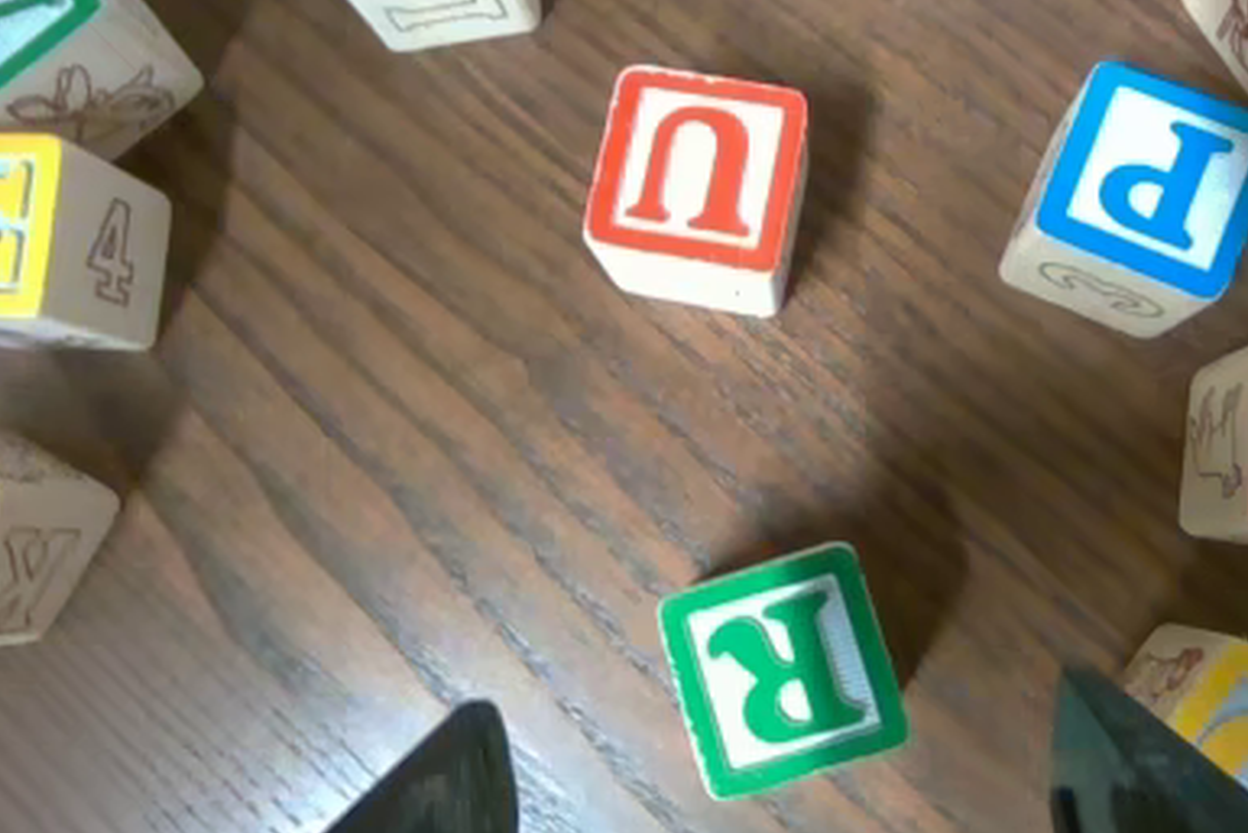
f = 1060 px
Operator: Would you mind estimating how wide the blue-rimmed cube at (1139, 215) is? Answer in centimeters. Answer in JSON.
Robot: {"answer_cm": 3.1}
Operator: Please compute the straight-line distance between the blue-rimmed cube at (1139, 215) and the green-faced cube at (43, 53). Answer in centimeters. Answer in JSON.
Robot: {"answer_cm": 17.6}
